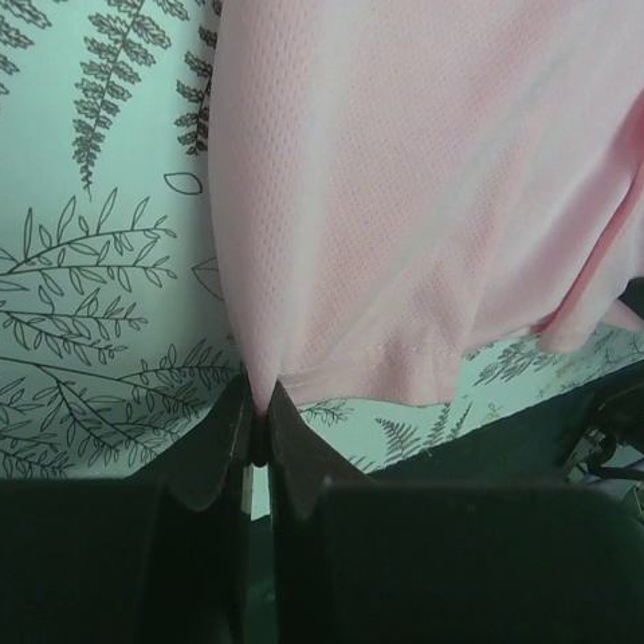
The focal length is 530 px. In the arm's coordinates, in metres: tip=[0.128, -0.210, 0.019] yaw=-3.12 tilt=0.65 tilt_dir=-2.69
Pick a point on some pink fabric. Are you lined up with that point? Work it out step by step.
Pink fabric: at (447, 177)
Where the gripper would land if lowered vertically: (246, 379)
Gap right in the picture ≈ 0.062 m
Gap up in the picture ≈ 0.051 m
Picture right, in the arm's axes = (cos(yaw), sin(yaw)) = (cos(-3.12), sin(-3.12)) = (-1.000, -0.022)
Picture up, in the arm's axes = (-sin(yaw), cos(yaw)) = (0.022, -1.000)
Move = gap right × picture right + gap up × picture up = 0.062 × (-1.000, -0.022) + 0.051 × (0.022, -1.000) = (-0.061, -0.052) m
New position = tip + move = (0.128, -0.210) + (-0.061, -0.052) = (0.067, -0.262) m
Distance to move = √((-0.061)² + (-0.052)²) = 0.080 m
Lined up (within 0.02 m)? 0.080 ≥ 0.02, so no
